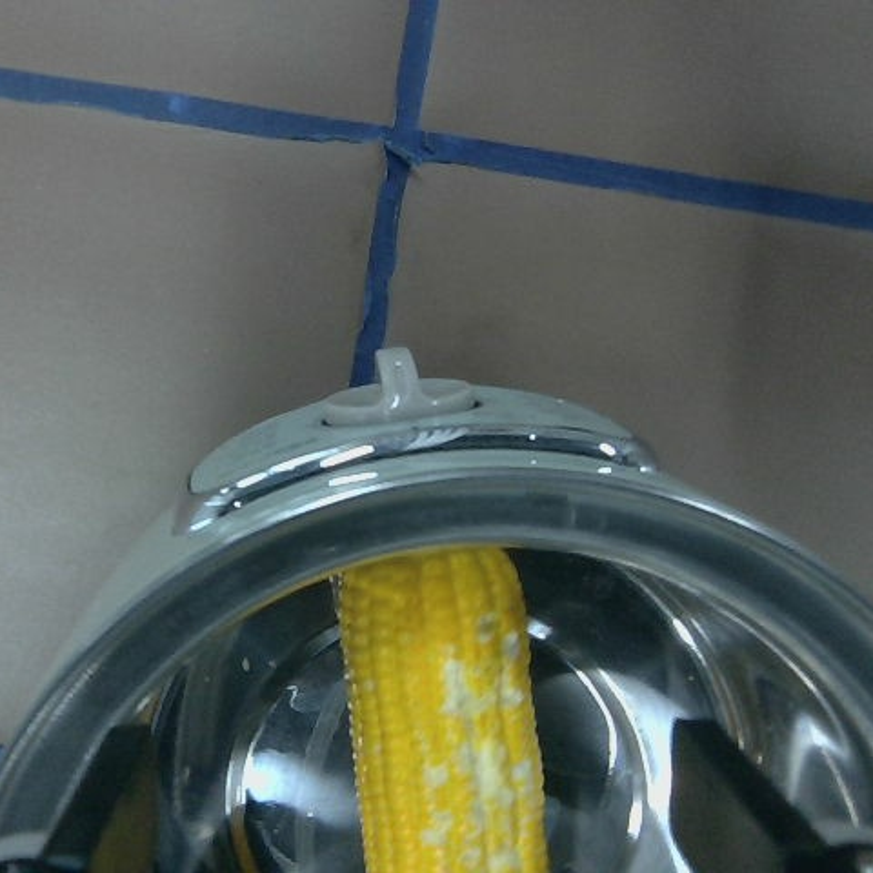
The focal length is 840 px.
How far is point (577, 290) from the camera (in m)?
0.299
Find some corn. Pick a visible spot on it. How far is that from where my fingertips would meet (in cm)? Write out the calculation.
Where the fingertips would meet: at (404, 742), depth: about 16.0 cm
Corn: at (450, 782), depth: about 21.7 cm
Ahead = object depth - fingertip depth = 21.7 - 16.0 = 5.7 cm
Right of the fingertips: about 1.6 cm
Down from the fingertips: about 3.1 cm
Straight-line distance = sqrt(ahead^2 + right^2 + down^2) = sqrt(5.7^2 + 1.6^2 + 3.1^2) = 6.7 cm
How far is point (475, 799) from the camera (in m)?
0.218
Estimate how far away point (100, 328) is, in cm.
29.7
